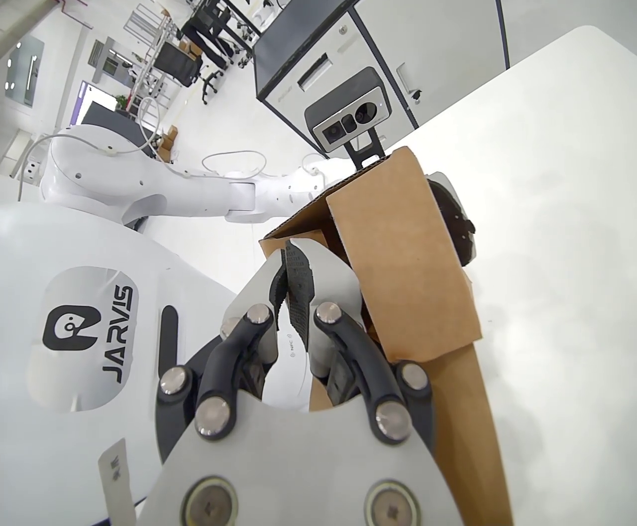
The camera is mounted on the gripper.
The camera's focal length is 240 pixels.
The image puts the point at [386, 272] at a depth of 9 cm.
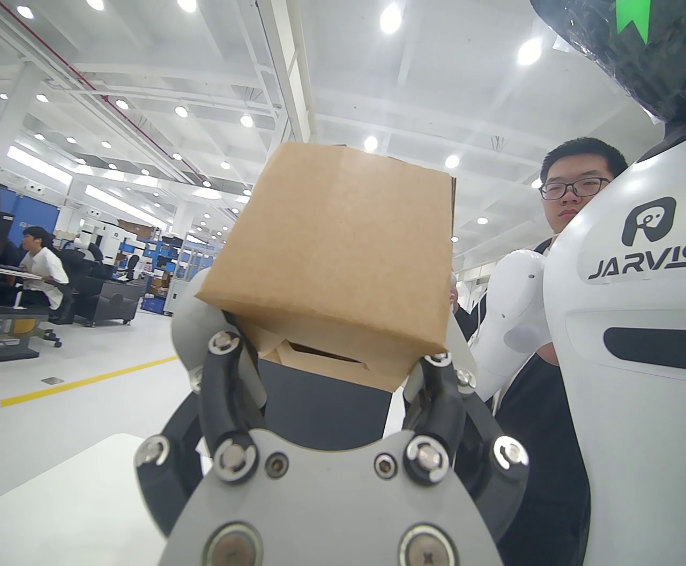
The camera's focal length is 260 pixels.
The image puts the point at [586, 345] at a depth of 18 cm.
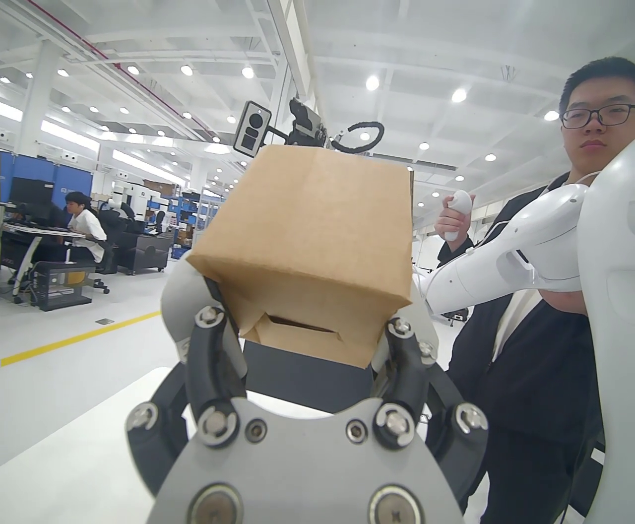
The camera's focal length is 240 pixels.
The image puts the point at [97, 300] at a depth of 264 cm.
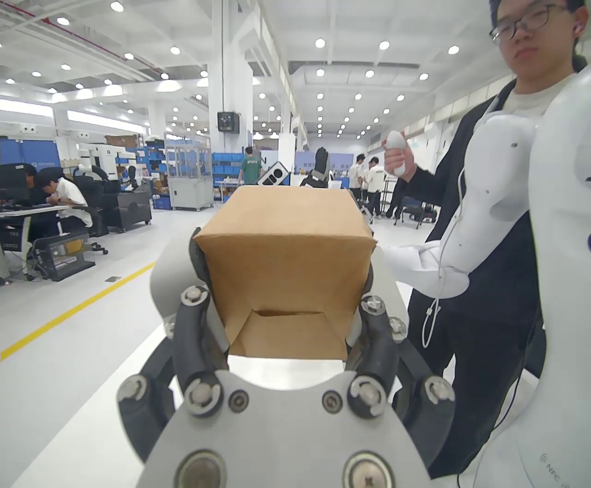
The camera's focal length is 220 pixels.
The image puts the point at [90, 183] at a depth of 325 cm.
